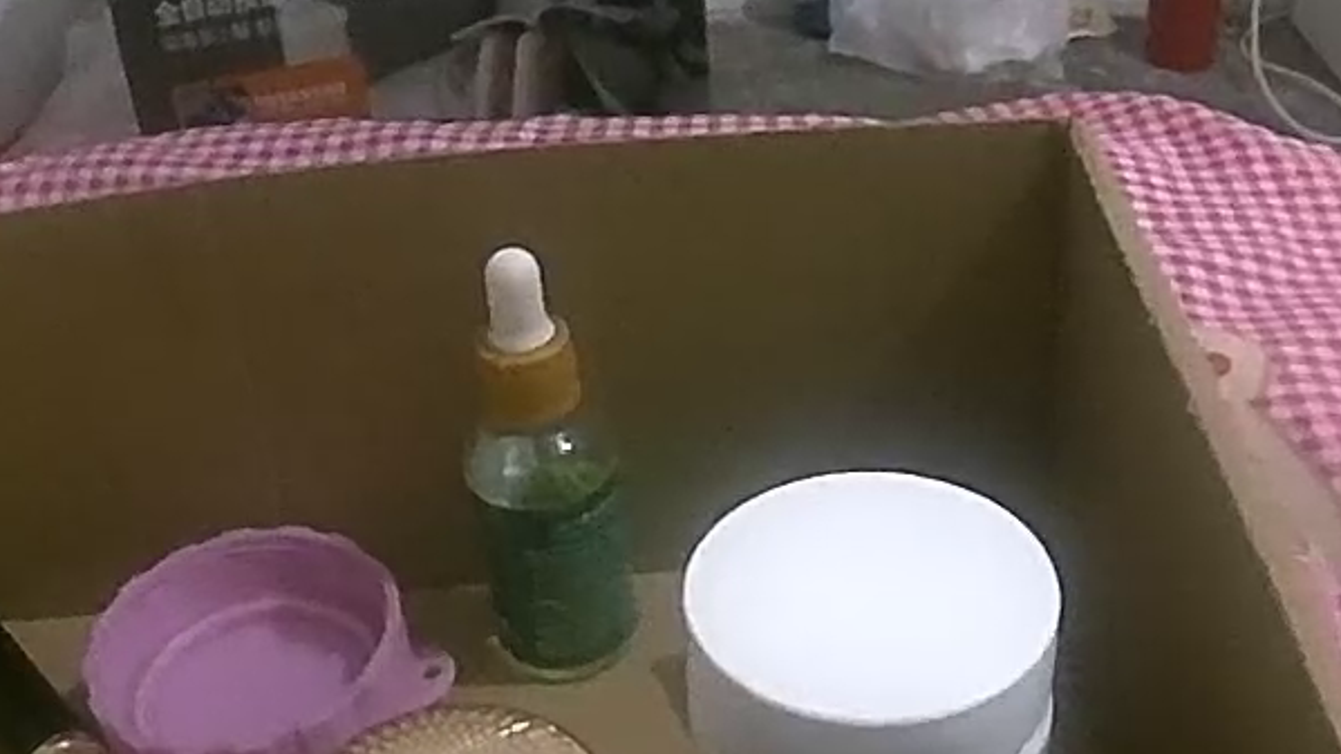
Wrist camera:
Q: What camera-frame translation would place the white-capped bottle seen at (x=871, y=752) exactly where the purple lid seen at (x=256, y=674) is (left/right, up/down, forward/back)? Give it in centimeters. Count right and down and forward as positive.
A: (-12.1, -0.4, 15.0)
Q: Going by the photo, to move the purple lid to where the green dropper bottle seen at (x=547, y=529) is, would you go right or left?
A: right
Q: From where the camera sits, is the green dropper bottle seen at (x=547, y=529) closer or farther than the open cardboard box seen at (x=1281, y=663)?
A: farther
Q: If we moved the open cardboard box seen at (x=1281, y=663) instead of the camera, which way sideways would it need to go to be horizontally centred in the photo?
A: left
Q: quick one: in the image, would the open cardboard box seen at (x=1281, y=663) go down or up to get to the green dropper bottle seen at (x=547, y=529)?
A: up
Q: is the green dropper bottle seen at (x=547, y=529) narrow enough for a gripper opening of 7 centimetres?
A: yes
